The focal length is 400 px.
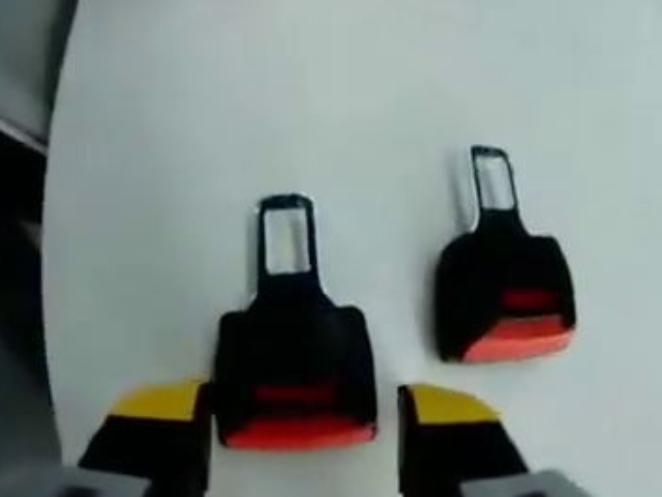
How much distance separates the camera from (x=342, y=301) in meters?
0.147

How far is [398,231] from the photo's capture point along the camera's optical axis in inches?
6.19

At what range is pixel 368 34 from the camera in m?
0.187

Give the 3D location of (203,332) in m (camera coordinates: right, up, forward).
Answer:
(-0.046, -0.032, 0.138)

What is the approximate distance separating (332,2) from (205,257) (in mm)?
157

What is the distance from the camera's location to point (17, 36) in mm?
149

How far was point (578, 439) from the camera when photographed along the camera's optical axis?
14.1cm

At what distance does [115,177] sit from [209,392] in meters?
0.102

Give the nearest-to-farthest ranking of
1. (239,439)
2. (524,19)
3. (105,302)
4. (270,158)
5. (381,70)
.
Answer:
(239,439) → (105,302) → (270,158) → (381,70) → (524,19)

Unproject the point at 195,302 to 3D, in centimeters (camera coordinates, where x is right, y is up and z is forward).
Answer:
(-5.0, -2.1, 14.0)

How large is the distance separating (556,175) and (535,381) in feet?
0.328

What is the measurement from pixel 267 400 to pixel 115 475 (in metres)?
0.053

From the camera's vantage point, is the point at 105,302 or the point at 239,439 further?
the point at 105,302

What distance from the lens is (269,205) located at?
15.0 cm

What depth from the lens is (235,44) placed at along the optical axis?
0.578 feet

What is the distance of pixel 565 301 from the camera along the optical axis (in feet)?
0.413

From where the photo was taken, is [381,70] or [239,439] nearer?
[239,439]

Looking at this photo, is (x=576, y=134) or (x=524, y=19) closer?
(x=576, y=134)

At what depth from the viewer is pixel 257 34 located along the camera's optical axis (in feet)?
0.589

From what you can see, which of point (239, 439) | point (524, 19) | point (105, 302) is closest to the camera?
point (239, 439)

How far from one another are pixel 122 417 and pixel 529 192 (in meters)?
0.182

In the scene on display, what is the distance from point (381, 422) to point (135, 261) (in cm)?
11.2

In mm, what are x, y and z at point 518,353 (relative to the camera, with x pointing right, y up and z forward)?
(69, -39, 130)
